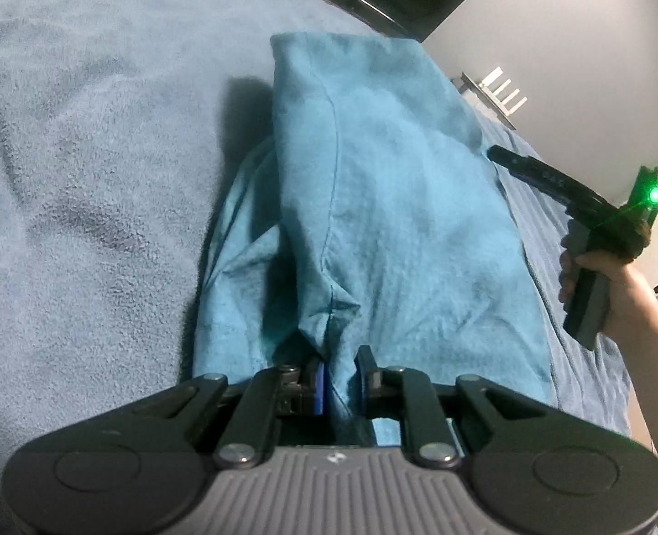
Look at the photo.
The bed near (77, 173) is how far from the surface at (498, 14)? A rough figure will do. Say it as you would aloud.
two hundred thirteen centimetres
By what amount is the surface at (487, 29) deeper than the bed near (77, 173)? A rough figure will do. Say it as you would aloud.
one hundred twenty-eight centimetres
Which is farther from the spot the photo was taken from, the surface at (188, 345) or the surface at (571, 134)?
the surface at (571, 134)
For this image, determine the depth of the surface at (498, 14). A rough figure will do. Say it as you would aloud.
one hundred thirty-five centimetres
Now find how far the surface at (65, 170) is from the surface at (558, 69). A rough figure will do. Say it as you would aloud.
two hundred forty-one centimetres
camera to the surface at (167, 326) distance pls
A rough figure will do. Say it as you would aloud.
sixteen centimetres
